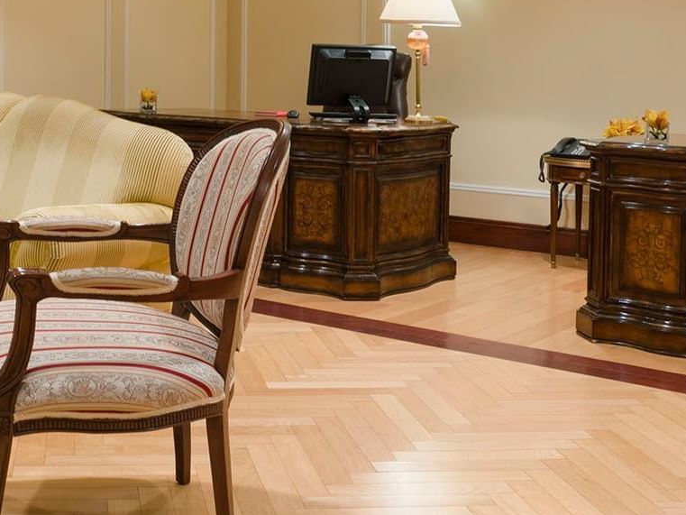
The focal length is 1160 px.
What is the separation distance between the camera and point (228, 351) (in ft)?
8.77

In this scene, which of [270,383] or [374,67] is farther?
[374,67]

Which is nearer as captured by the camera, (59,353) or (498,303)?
(59,353)

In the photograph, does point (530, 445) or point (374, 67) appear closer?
point (530, 445)

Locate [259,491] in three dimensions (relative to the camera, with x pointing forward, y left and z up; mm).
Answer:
(3212, 232, -638)

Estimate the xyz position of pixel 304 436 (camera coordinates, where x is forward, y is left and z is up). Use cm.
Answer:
(371, 13, -56)

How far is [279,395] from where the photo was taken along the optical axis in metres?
4.18

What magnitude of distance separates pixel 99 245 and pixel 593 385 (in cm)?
194

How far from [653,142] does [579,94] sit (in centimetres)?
278

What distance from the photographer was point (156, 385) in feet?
8.20

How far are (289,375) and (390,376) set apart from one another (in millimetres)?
386

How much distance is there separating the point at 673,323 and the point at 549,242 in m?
2.86

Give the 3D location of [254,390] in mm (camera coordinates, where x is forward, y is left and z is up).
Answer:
(4218, 322, -481)

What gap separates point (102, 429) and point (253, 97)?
691 centimetres

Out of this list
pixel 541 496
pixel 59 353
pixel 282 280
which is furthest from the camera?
pixel 282 280

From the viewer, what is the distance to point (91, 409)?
2.46 m

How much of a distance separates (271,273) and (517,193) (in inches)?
95.8

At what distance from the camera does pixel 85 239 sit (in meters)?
2.95

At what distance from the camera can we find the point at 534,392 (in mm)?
4364

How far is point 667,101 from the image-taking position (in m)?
7.56

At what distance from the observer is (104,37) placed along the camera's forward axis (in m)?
8.09

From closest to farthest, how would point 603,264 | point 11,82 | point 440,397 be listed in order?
point 440,397 < point 603,264 < point 11,82

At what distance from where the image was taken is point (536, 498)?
3255 millimetres
